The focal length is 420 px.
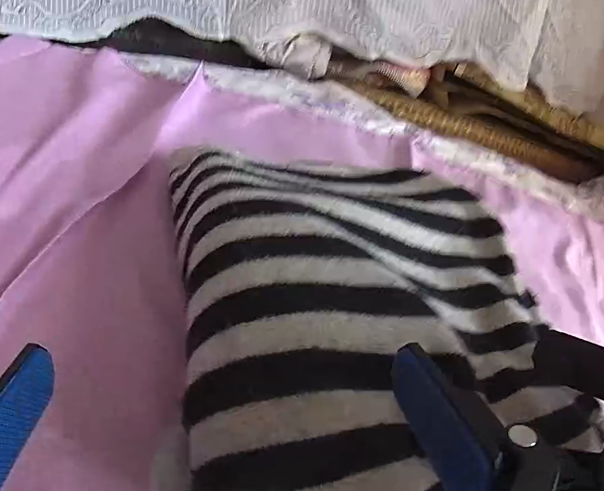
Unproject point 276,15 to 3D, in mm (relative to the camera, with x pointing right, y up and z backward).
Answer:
(-23, 303, -490)

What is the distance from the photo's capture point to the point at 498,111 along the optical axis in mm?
600

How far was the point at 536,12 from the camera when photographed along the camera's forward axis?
46.2cm

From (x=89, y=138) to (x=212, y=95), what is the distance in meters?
0.141

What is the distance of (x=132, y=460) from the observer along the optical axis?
0.139m

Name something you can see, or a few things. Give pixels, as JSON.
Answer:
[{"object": "black-and-white striped fuzzy garment", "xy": [334, 331]}]

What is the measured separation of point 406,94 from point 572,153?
1.228 feet

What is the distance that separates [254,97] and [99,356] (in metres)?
0.317

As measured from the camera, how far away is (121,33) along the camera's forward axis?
47.2 cm

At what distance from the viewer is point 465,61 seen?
1.766 feet

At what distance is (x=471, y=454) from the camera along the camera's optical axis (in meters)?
0.075

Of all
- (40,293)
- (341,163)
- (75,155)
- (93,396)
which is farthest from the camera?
(341,163)

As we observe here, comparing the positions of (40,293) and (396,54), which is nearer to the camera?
(40,293)

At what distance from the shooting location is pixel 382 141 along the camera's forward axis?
0.412 m

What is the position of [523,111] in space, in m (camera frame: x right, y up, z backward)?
(0.384, 0.216, -0.606)

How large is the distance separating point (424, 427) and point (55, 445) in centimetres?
13.5

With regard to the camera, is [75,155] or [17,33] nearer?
[75,155]

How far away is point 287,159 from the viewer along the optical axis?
1.169ft
